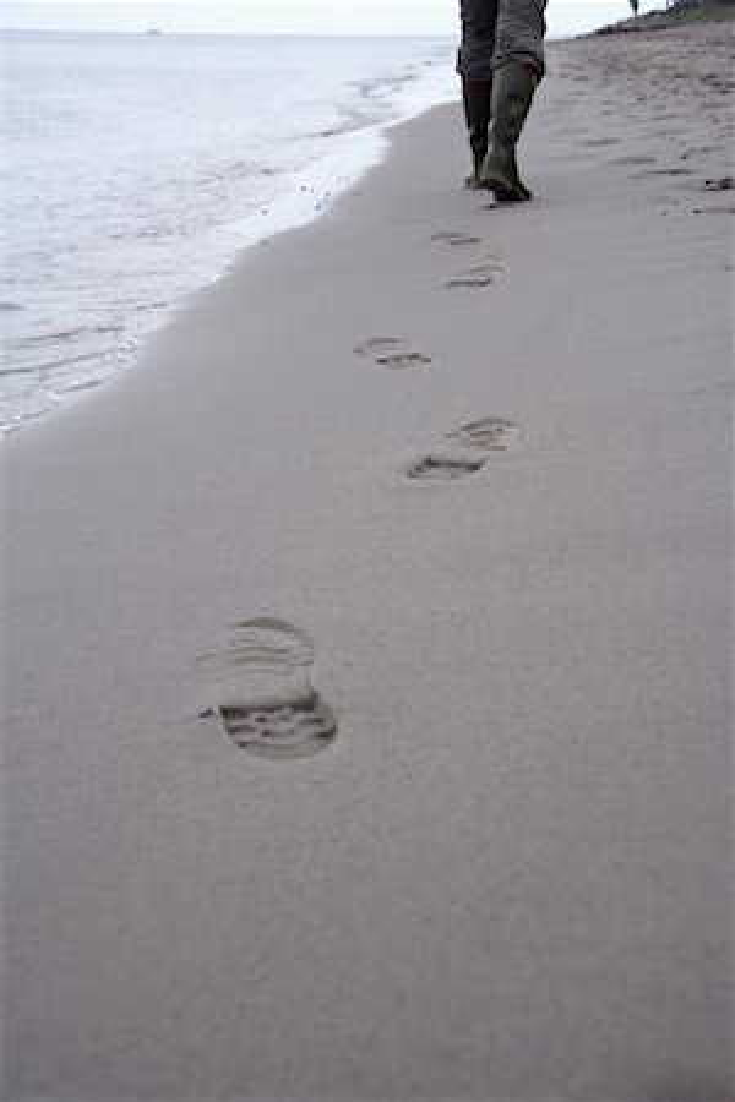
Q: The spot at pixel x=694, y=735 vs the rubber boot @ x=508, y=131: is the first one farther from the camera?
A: no
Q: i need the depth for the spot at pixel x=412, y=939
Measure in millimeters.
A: approximately 1938 millimeters
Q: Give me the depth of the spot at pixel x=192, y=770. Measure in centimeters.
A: approximately 208.3 centimeters
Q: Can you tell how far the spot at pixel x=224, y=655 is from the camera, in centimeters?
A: approximately 222.3 centimeters
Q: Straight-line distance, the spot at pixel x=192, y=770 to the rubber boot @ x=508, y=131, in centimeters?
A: approximately 234.0 centimeters
